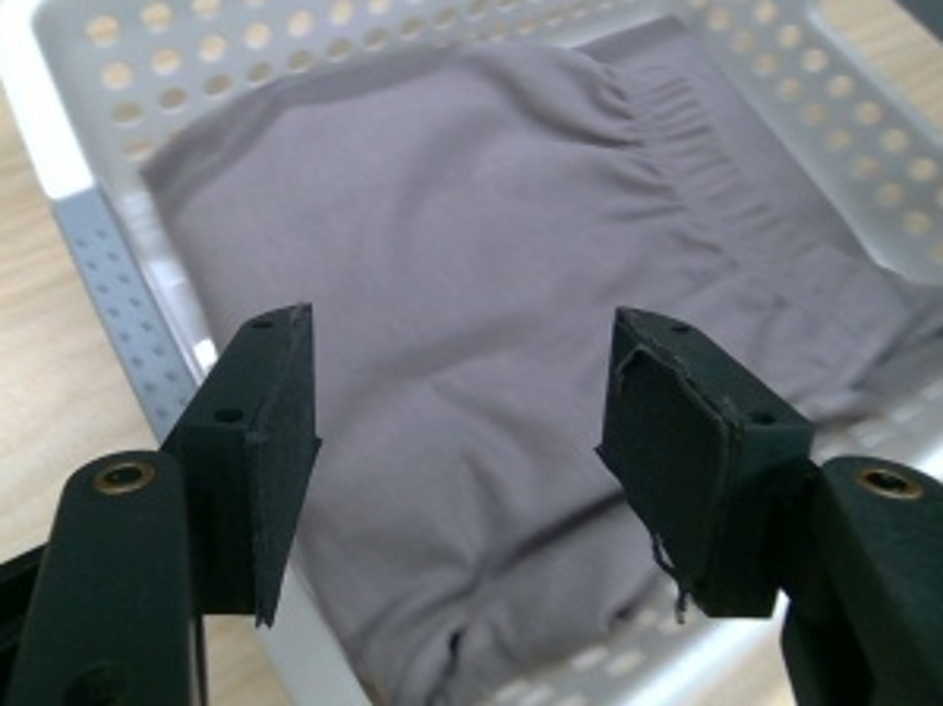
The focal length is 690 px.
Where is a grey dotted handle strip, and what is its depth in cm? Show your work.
Position in the image: (111, 275)
Edges: (102, 324), (153, 300)
Apparent size = sqrt((153 - 102)^2 + (324 - 300)^2) = 56 px
Actual size ≈ 1.1 cm
Depth = focal length * actual size / apparent size = 690 * 1.1 / 56 = 13.6 cm
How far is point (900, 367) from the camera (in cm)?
23.1
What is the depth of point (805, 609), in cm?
7.0
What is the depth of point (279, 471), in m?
0.083
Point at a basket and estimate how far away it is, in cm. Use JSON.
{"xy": [134, 39], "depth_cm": 19.0}
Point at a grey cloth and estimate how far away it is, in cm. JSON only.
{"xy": [477, 193], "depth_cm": 24.6}
